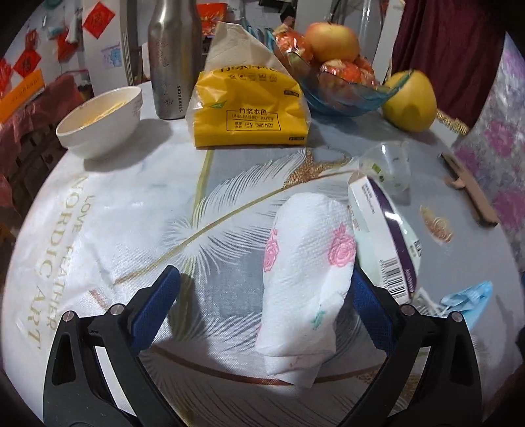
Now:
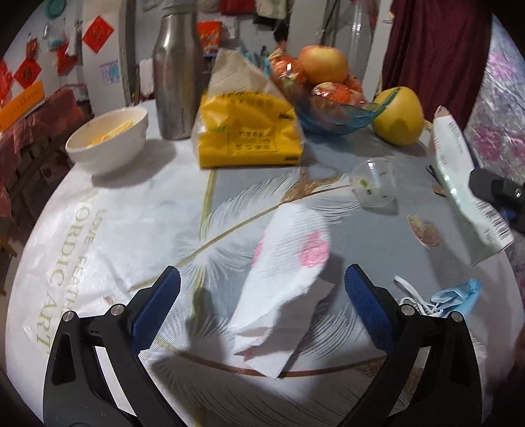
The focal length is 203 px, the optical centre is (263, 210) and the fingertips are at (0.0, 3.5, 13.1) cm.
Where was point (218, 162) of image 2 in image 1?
[215, 141]
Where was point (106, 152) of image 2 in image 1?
[98, 134]
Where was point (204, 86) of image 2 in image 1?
[202, 63]
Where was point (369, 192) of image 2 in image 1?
[382, 179]
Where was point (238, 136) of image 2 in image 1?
[237, 113]
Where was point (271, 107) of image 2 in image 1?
[275, 82]
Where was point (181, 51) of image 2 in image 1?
[178, 26]
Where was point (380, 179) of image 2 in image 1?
[393, 165]
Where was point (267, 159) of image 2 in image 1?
[269, 138]
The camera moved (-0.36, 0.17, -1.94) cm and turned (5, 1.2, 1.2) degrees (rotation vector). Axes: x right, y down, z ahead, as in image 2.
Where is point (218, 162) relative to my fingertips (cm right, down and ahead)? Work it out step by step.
In image 1: (215, 141)
Lens distortion: small
Without the rotation = (215, 141) rotated by (-5, -1.2, -1.2) degrees = (211, 161)
Parallax in x = 211 - 218 = -7 px, too small to triangulate
Depth by eye ≈ 21.3 cm
Right of the camera ≈ -4.9 cm
Down from the camera ≈ -5.2 cm
From the fingertips = (right, down, depth) - fingertips = (-4.9, -5.2, 21.3) - (0.0, 3.5, 13.1) = (-4.9, -8.7, 8.2) cm
Is that point where the fingertips would close? no
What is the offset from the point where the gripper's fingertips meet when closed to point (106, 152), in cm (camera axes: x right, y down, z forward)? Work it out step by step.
In image 1: (98, 134)
Lens distortion: too large to triangulate
Depth by eye ≈ 16.3 cm
Right of the camera ≈ -16.8 cm
Down from the camera ≈ -6.2 cm
From the fingertips = (right, down, depth) - fingertips = (-16.8, -6.2, 16.3) - (0.0, 3.5, 13.1) = (-16.8, -9.7, 3.2) cm
Is that point where the fingertips would close? no
